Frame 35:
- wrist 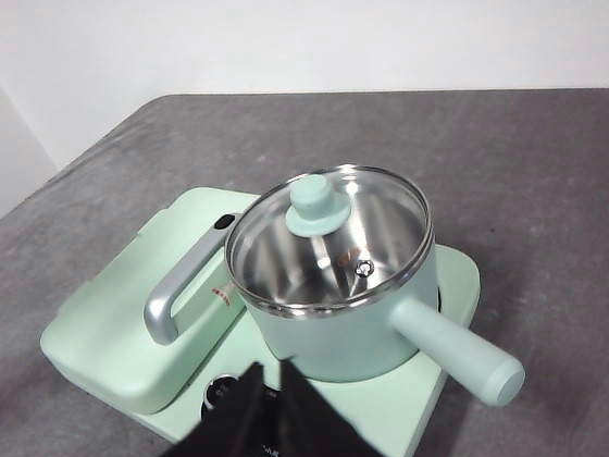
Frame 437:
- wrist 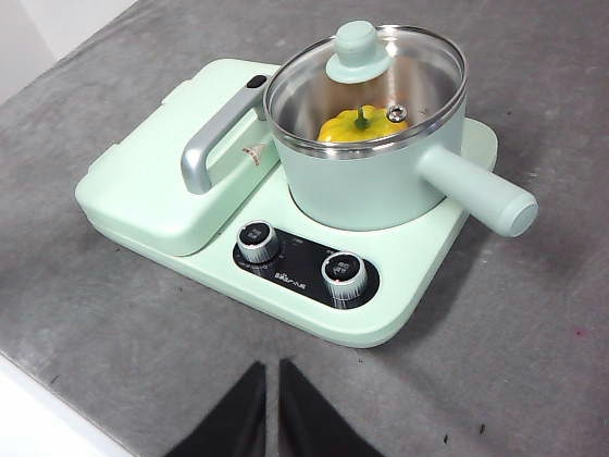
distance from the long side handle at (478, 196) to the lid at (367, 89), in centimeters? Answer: 12.2
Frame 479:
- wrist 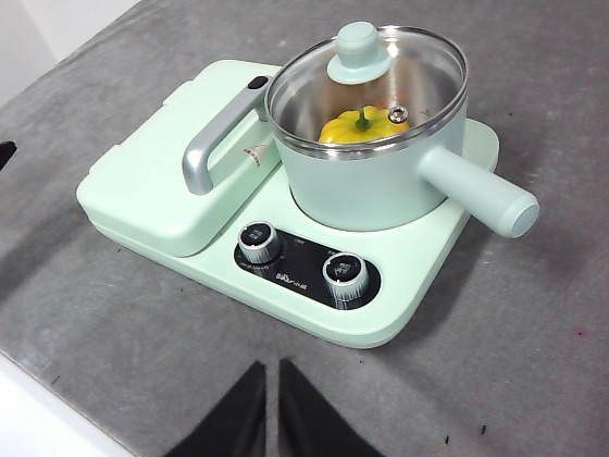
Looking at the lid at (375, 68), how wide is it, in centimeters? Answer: 9.7
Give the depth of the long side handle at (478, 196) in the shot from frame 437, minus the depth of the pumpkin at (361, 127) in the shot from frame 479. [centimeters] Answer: -7.2
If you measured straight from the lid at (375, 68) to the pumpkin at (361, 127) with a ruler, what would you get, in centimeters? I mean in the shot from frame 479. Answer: 5.0
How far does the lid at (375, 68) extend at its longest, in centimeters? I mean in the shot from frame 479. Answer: 15.2
